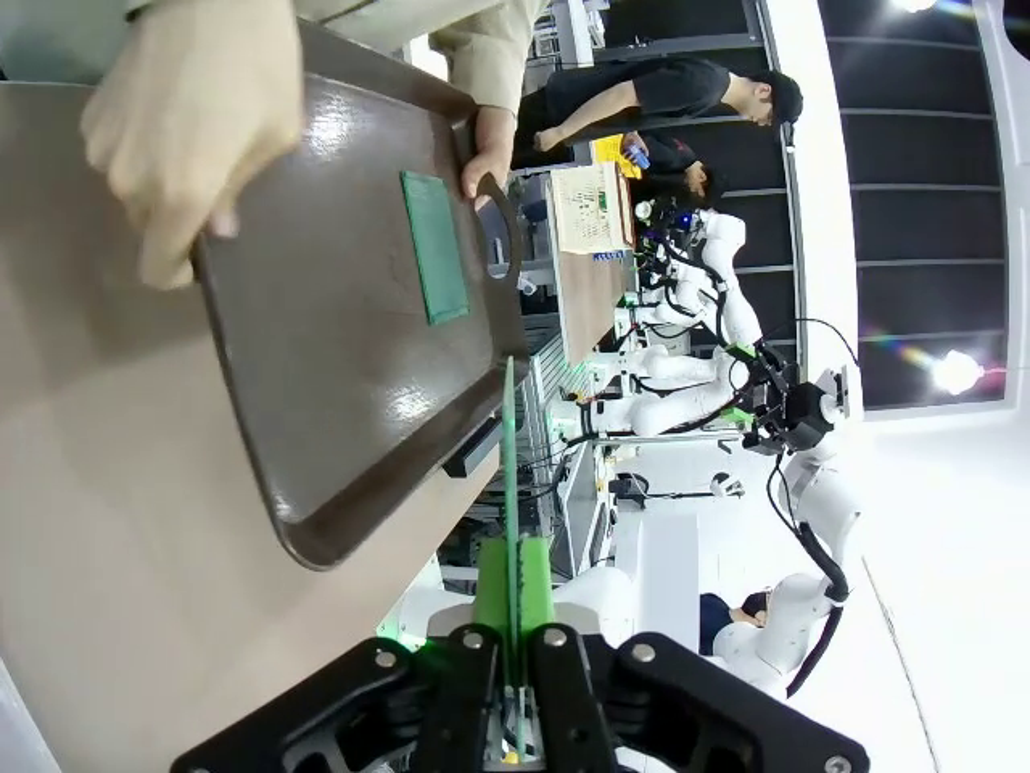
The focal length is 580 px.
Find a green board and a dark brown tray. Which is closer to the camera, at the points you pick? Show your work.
Green board: at (427, 200), depth ≈ 47.2 cm
Dark brown tray: at (356, 395), depth ≈ 35.7 cm
Compare the depths: 35.7 < 47.2
Closer to the camera: dark brown tray
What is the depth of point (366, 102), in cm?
39.8
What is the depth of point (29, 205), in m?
0.264
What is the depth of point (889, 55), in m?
3.972
